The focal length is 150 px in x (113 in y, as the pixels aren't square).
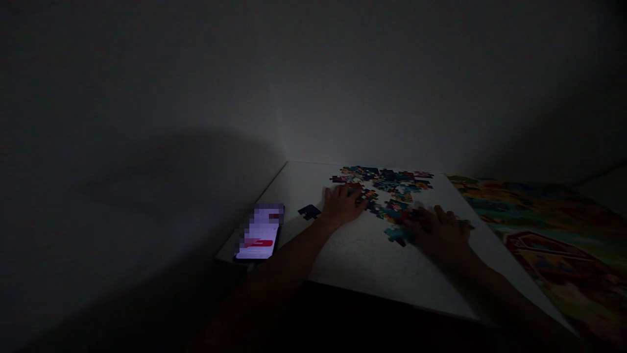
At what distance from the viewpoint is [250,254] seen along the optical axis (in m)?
0.30

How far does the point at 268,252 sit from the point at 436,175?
1.962ft

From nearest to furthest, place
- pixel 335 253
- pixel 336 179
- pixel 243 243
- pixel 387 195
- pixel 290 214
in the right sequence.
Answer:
1. pixel 335 253
2. pixel 243 243
3. pixel 290 214
4. pixel 387 195
5. pixel 336 179

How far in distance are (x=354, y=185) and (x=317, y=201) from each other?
0.14 metres

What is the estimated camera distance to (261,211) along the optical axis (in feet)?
1.34

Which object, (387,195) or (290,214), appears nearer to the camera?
(290,214)

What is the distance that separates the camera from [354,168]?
1.842ft

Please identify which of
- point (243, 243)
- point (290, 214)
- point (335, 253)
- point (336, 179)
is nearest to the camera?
point (335, 253)

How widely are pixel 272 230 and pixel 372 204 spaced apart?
0.27m

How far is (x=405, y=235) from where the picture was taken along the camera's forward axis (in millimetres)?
335

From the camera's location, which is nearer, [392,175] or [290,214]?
[290,214]

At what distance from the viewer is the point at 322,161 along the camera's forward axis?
598 millimetres

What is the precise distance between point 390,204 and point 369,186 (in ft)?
0.32

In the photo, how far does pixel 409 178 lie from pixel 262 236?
500 mm

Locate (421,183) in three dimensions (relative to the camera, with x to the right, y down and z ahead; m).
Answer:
(0.356, 0.025, 0.491)

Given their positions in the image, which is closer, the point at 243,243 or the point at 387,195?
the point at 243,243

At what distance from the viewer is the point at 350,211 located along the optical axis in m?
0.36

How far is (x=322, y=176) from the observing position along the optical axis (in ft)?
1.74

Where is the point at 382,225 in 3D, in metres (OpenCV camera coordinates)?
(0.169, 0.150, 0.358)

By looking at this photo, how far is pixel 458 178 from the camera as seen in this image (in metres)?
0.51

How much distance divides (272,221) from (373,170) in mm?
413

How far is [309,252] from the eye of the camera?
292 mm

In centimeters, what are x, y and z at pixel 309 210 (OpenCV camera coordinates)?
(-0.4, 11.8, 40.4)
